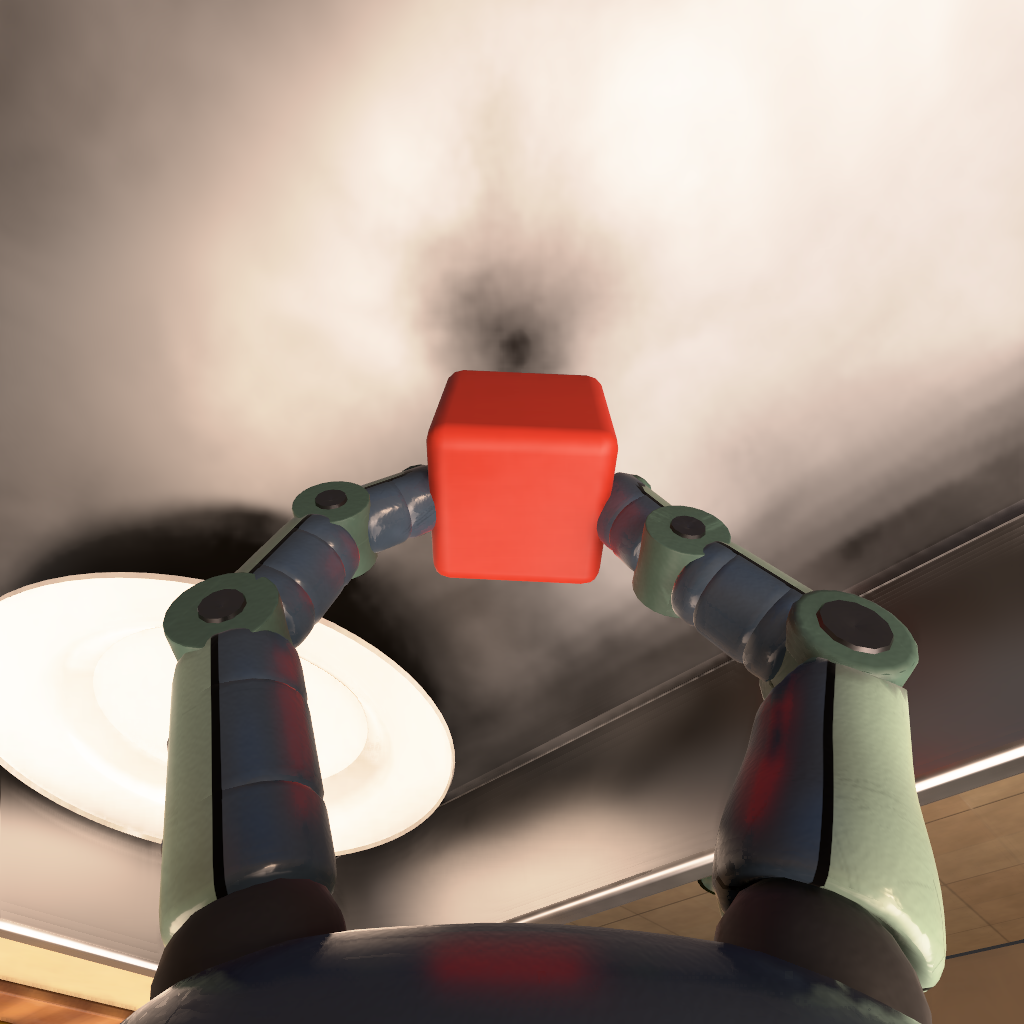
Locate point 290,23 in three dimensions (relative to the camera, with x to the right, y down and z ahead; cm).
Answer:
(-3.7, -8.3, 9.4)

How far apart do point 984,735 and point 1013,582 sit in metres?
0.041

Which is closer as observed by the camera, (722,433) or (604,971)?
(604,971)

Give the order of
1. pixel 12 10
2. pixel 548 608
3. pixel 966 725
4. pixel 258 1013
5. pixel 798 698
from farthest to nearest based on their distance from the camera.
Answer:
pixel 548 608, pixel 966 725, pixel 12 10, pixel 798 698, pixel 258 1013

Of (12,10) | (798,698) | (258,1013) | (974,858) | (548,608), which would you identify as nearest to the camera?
(258,1013)

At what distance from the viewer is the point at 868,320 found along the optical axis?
0.396ft

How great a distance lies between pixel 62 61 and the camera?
97 mm

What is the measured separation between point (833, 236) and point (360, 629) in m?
0.162

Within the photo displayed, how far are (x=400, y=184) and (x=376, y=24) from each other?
0.077 feet

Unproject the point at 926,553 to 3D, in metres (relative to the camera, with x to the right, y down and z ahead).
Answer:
(0.118, 0.012, 0.158)

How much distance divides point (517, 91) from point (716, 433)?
0.275ft

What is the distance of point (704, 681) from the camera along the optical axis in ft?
0.606

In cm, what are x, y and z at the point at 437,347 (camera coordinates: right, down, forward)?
(-1.7, -3.7, 12.5)

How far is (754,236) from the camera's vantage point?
0.366 ft

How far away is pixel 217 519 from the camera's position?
15.4 cm

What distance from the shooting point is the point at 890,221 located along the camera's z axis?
0.110m

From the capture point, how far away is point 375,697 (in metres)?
0.174

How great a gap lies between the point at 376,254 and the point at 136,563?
11.9 cm

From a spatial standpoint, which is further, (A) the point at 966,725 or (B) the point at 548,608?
(B) the point at 548,608

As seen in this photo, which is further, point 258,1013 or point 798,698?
point 798,698

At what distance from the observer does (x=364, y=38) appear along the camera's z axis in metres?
0.095

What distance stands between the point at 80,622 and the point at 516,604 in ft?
0.407

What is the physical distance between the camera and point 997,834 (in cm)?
214.4
